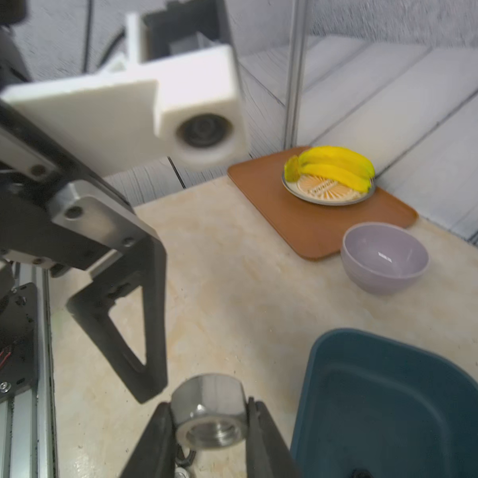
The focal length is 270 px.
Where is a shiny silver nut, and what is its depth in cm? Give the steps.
Position in the image: (209, 399)
Edges: (172, 415), (246, 408)
Span in pixels = sqrt((246 - 172)^2 + (415 - 408)^2) = 74 px
Real span: about 2.2 cm
Depth = focal length * real span / span in pixels = 270 * 2.2 / 74 = 8.0 cm
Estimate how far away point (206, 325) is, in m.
0.406
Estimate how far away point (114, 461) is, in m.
0.302
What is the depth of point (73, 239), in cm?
13.3
